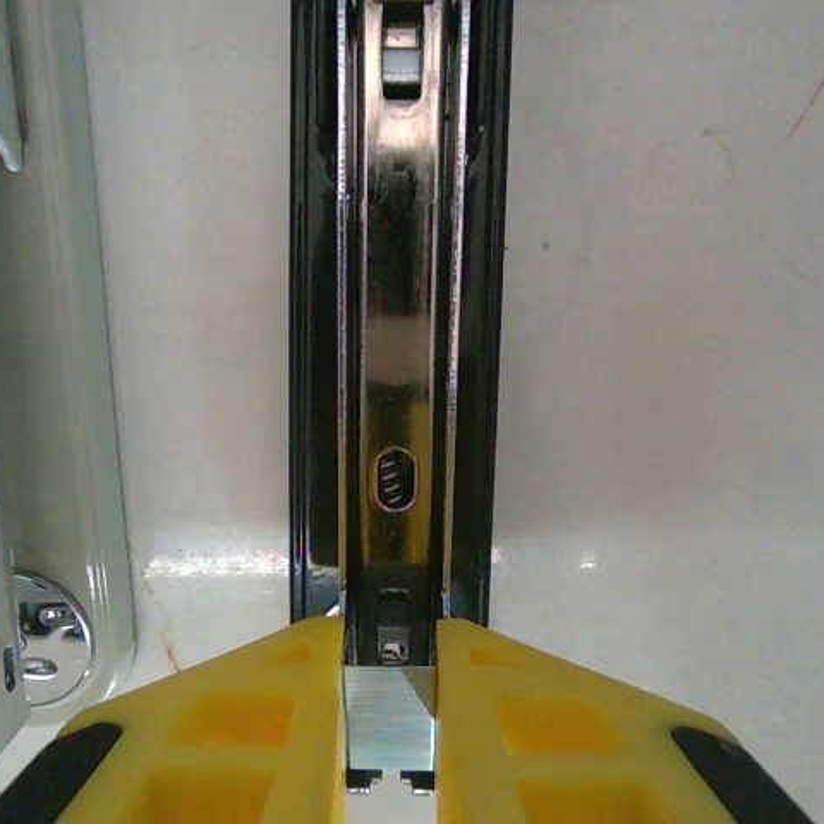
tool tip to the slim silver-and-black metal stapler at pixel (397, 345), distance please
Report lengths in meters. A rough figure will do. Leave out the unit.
0.04

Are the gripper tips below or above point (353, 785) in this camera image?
above

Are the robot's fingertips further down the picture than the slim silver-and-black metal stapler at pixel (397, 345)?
yes

